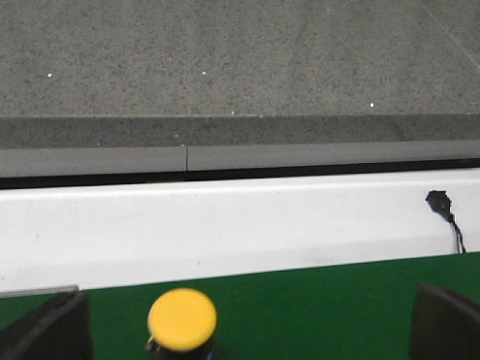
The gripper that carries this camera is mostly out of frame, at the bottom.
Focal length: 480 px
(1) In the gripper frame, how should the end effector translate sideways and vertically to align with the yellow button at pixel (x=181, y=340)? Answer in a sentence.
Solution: Shift 3.6 cm to the left and 8.5 cm down.
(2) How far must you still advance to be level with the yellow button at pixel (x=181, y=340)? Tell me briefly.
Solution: About 12.4 cm, forward only.
